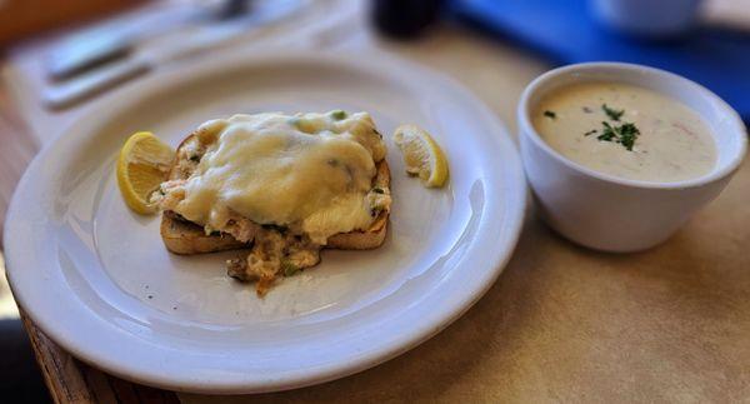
Before I do anything, I need to know how wide the lemon wedge at pixel (x=143, y=169) is.

About 1.1 inches

Depth estimate for the open-faced sandwich at pixel (x=278, y=190), please.

About 16.2 inches

How long is the open-faced sandwich at pixel (x=278, y=190), measured along its longest visible side?

About 4.6 inches

Hey, how wide's the white ceramic bowl at pixel (x=630, y=198)?

About 4.2 inches

please estimate depth for the crust of bread at pixel (x=223, y=242)

About 16.8 inches

